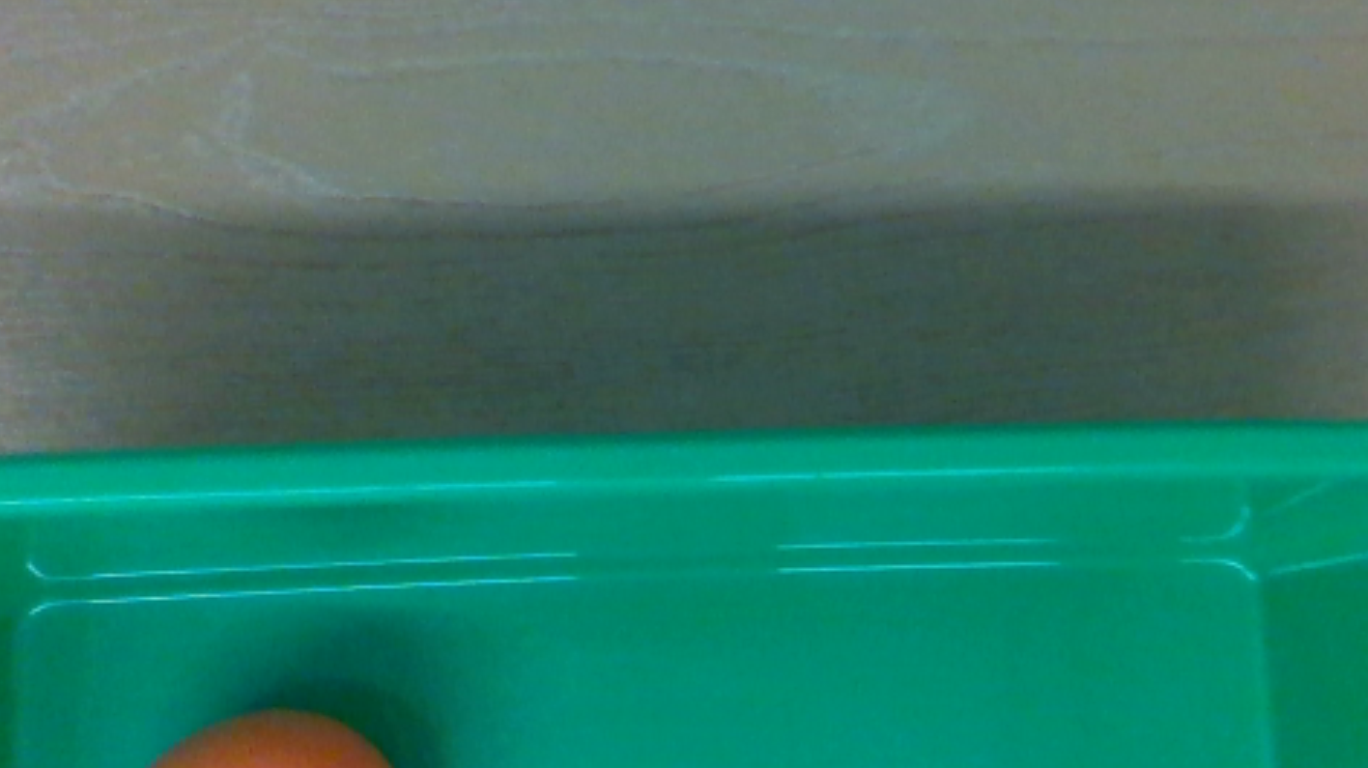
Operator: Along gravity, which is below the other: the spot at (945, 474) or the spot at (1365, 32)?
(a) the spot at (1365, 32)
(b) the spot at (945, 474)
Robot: a
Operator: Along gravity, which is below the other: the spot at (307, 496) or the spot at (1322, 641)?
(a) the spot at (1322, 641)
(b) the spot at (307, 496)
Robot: a
